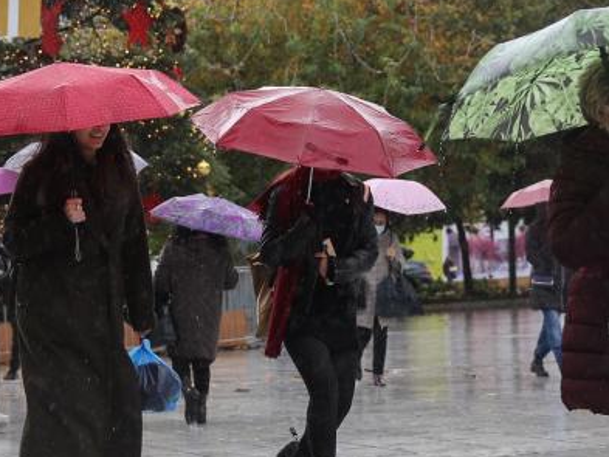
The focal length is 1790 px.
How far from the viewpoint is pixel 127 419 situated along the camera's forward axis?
7.65 metres

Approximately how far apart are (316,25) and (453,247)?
4198 centimetres

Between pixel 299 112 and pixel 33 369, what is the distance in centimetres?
169

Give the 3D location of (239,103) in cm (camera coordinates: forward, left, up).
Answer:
(852, 31, 60)

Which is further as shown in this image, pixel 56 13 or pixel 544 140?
pixel 544 140

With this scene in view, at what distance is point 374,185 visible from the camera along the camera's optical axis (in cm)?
1698

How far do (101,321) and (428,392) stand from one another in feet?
30.2

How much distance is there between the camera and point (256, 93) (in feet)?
28.1

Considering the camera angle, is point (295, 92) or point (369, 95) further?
point (369, 95)

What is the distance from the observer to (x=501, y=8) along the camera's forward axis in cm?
3716

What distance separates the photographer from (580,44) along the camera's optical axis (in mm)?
5865

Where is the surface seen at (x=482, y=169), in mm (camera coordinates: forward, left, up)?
(38188, -3816, 1261)

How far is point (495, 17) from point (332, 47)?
12.1ft

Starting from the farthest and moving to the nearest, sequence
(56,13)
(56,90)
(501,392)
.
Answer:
(56,13) > (501,392) > (56,90)

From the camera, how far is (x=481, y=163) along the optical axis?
38.1 m

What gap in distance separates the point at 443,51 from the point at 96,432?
29996 mm

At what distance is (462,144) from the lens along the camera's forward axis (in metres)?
37.7

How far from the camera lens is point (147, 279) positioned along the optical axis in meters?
7.79

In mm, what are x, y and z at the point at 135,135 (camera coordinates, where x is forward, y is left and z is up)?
(22895, 2159, 1189)

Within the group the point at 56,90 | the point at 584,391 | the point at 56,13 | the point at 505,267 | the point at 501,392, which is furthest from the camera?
the point at 505,267

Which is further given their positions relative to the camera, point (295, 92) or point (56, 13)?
point (56, 13)

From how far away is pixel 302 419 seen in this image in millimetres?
14169

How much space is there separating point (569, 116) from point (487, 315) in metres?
31.2
